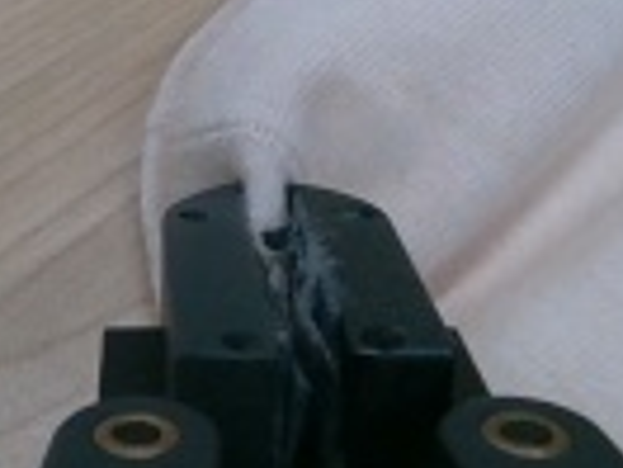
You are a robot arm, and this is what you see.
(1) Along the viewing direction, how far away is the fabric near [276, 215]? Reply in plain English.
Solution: Estimated at 10.4 centimetres.
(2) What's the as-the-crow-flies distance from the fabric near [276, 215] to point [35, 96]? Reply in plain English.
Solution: Somewhere around 4.3 centimetres.
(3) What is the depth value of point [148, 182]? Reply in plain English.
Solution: Its depth is about 12.0 centimetres.
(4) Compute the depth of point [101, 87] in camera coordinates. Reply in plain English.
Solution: Its depth is about 13.0 centimetres.
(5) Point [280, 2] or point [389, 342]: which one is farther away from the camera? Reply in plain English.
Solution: Point [280, 2] sits farther back.
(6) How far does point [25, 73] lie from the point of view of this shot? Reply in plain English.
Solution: About 13.0 centimetres.
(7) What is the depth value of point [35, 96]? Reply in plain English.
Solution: 12.8 centimetres.
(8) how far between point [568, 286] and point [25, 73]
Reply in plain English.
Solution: ~7.1 centimetres
